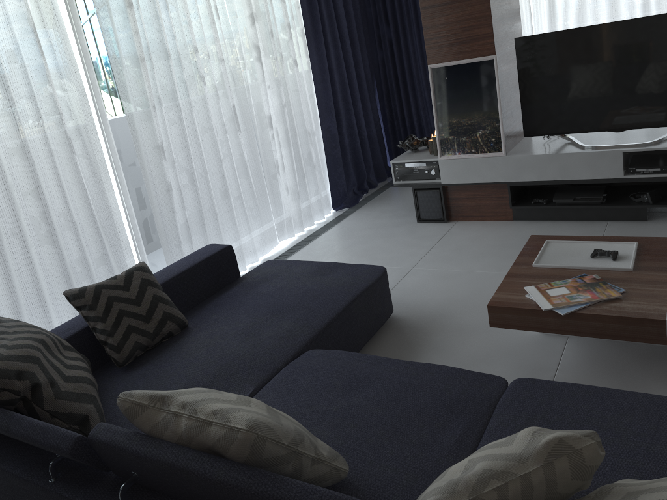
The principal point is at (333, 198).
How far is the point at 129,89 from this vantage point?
11.3 ft

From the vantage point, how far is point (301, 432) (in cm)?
144

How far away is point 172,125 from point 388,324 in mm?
1868

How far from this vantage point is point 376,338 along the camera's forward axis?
2.94m

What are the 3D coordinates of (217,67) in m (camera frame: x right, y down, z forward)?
(-0.81, -0.92, 4.03)

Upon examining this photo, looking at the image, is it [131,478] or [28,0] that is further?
[28,0]

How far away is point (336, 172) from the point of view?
5.31 metres

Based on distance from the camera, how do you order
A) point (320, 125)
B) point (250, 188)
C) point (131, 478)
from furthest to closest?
point (320, 125), point (250, 188), point (131, 478)

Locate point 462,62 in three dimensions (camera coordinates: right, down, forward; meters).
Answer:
(0.91, -0.96, 4.04)

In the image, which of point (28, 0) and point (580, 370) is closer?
point (580, 370)

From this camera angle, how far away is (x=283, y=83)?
469 cm

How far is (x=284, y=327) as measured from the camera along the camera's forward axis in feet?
8.26

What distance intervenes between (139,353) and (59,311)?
90cm

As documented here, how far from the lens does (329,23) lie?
17.2 feet

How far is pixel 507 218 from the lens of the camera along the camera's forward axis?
13.9 feet

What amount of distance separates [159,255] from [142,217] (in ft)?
0.95

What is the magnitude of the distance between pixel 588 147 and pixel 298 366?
265 centimetres

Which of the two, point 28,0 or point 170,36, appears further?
point 170,36

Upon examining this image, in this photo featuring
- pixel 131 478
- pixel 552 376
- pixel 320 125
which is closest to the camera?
pixel 131 478

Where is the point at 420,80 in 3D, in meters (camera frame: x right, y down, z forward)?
(0.87, -1.19, 5.77)

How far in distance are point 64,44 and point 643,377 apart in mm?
3192

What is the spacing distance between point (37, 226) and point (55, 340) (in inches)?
42.6

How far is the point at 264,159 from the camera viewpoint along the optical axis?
4501mm
